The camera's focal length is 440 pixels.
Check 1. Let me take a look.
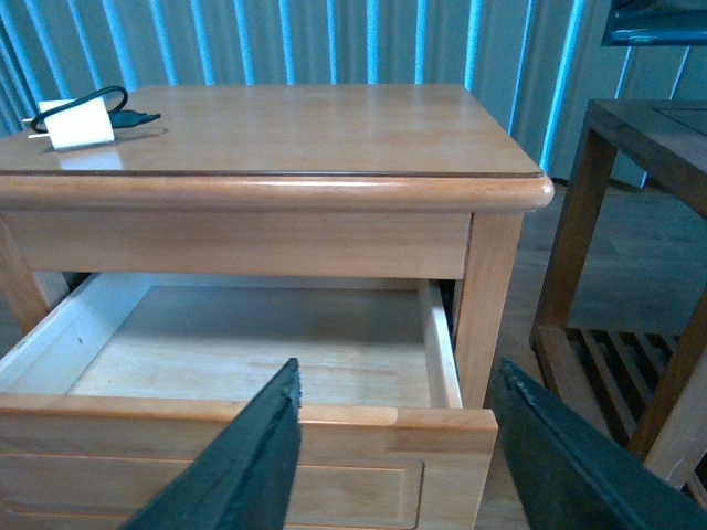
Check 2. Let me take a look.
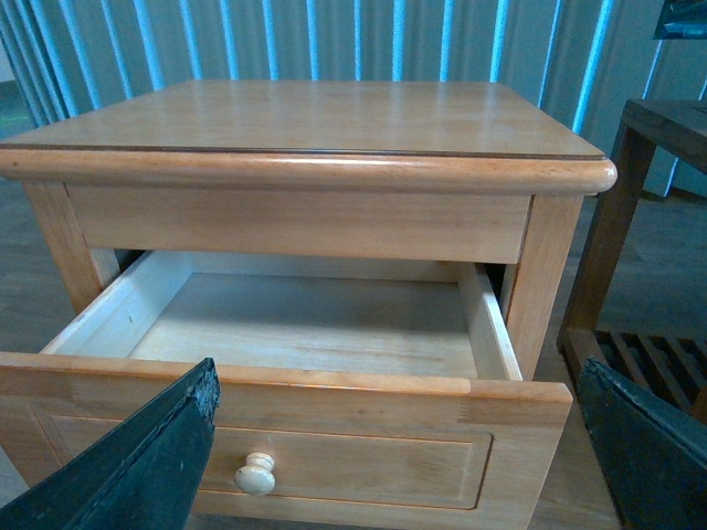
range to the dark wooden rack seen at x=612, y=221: 746 mm
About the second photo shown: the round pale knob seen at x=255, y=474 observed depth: 274 mm
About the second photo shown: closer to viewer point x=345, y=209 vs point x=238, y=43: point x=345, y=209
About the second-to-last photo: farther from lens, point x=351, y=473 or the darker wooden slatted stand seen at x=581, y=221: the darker wooden slatted stand seen at x=581, y=221
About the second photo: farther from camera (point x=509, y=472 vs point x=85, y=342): point x=85, y=342
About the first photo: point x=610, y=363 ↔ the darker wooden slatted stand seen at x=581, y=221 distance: 275 mm
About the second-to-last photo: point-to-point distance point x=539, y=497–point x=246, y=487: 54 mm
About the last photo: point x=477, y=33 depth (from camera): 1472 mm
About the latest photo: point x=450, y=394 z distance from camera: 247 mm
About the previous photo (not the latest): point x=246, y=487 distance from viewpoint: 63 mm
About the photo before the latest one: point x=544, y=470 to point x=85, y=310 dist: 460 mm
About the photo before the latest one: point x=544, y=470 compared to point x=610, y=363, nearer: point x=544, y=470
